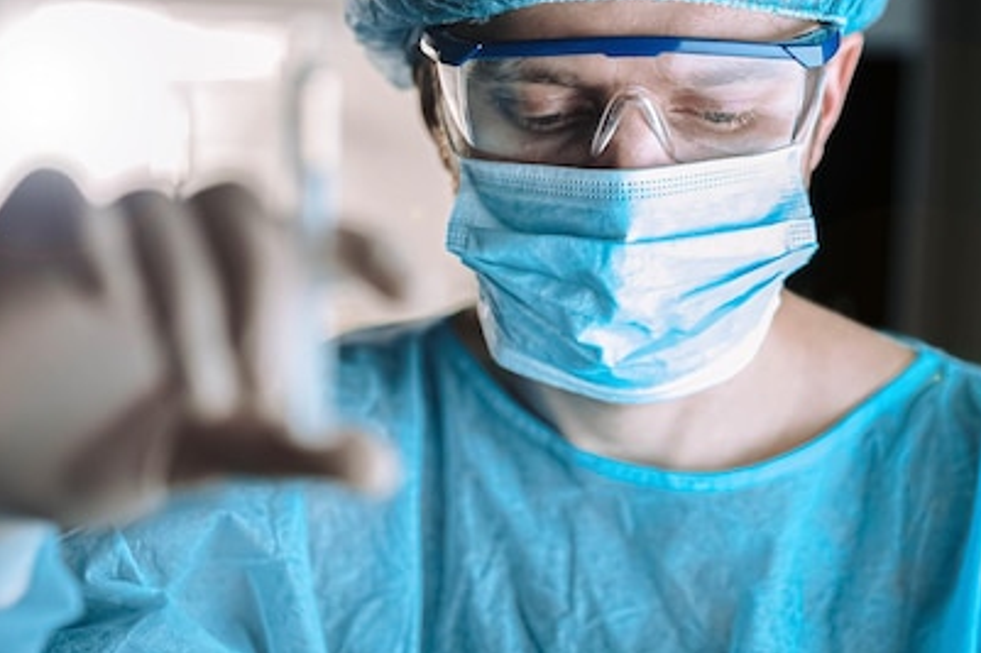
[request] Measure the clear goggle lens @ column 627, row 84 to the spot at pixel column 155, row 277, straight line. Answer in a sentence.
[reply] It comes to 24.3 cm.
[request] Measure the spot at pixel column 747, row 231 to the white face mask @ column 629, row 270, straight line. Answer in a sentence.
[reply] It comes to 5.1 cm.
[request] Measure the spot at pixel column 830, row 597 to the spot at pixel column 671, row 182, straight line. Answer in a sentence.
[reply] It comes to 18.5 cm.
